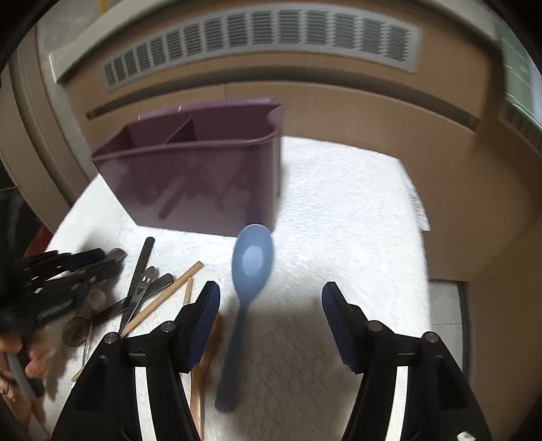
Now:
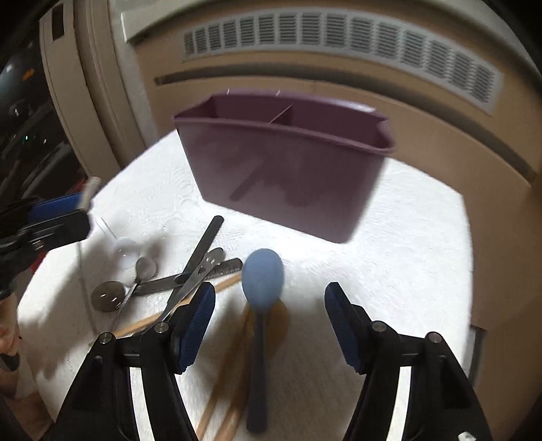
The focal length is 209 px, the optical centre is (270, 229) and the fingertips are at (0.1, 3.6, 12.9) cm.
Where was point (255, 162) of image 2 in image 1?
[171, 180]
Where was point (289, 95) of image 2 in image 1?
[189, 108]
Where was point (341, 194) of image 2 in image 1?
[250, 191]
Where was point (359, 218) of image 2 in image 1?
[274, 209]
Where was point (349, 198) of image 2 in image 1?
[256, 193]
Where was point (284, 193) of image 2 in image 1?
[205, 202]
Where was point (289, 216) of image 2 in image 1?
[211, 222]
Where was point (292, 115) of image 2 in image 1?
[194, 127]
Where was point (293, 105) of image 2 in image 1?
[192, 117]
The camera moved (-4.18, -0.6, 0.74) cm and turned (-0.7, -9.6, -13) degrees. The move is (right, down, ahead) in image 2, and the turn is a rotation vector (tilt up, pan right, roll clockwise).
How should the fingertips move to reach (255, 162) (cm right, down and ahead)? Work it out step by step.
In image 1: (171, 180)
Lens distortion: too large to triangulate
Estimated depth ≈ 15.5 cm
Right of the camera ≈ -1.1 cm
Down from the camera ≈ -5.2 cm
Offset = (right, down, depth) − fingertips = (-1.1, -5.2, 15.5) − (0.1, 3.6, 12.9) = (-1.2, -8.8, 2.6) cm
Would the fingertips close on that exact spot? no
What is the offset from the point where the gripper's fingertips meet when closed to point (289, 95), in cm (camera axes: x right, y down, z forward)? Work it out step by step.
In image 1: (189, 108)
Lens distortion: too large to triangulate
Estimated depth ≈ 17.4 cm
Right of the camera ≈ 1.9 cm
Down from the camera ≈ -13.2 cm
Offset = (right, down, depth) − fingertips = (1.9, -13.2, 17.4) − (0.1, 3.6, 12.9) = (1.8, -16.8, 4.5) cm
Would the fingertips close on that exact spot? no
